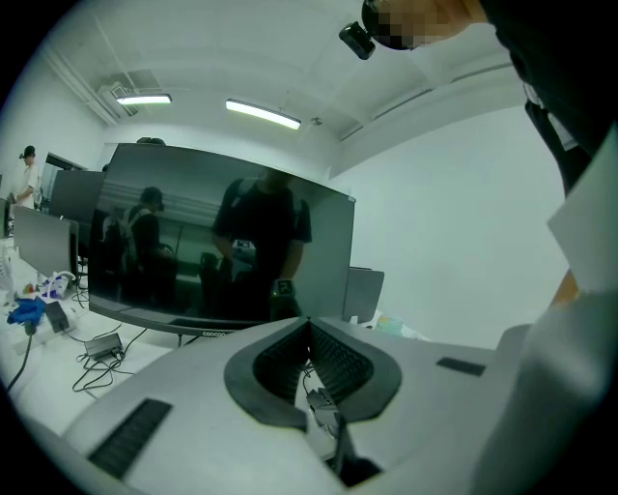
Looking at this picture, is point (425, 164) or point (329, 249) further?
point (425, 164)

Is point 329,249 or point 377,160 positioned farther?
point 377,160

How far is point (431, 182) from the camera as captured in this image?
1.09m

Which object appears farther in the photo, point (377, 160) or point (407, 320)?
point (377, 160)

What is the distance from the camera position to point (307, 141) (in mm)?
2552

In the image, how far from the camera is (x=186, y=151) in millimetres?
202

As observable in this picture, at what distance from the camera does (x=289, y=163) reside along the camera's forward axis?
2.50m

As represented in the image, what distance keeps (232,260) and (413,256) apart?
4.865 feet

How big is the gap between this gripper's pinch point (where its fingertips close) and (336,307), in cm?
27.8

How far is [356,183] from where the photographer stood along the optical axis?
2.04 meters

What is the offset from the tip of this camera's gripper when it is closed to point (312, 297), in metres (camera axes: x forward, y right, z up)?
(0.217, -0.001, -0.064)

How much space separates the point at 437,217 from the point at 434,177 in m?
0.40

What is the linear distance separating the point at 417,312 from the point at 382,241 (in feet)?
2.71

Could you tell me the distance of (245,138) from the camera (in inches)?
83.82

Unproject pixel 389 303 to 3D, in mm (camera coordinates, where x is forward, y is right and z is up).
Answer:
(1345, 831, -584)

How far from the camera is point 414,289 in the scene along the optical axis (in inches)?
45.02

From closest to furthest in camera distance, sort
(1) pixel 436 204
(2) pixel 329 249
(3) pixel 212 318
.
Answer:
(3) pixel 212 318 → (2) pixel 329 249 → (1) pixel 436 204

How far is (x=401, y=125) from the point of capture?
1.50 metres

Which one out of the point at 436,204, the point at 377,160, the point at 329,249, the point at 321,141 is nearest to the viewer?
the point at 329,249

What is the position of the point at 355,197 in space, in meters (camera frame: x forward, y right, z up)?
(2.026, 0.682, 0.721)

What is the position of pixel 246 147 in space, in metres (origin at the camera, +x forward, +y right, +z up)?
(2.165, -1.103, 1.753)

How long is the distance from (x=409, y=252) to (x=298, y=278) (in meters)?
1.37

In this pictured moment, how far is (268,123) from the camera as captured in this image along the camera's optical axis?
2219mm

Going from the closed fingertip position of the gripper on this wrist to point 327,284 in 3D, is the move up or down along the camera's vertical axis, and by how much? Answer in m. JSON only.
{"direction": "down", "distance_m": 0.039}

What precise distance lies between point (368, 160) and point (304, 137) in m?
1.48

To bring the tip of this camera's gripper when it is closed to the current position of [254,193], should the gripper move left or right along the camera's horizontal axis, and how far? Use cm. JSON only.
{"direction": "left", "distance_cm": 11.6}

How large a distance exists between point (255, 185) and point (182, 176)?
0.14 meters
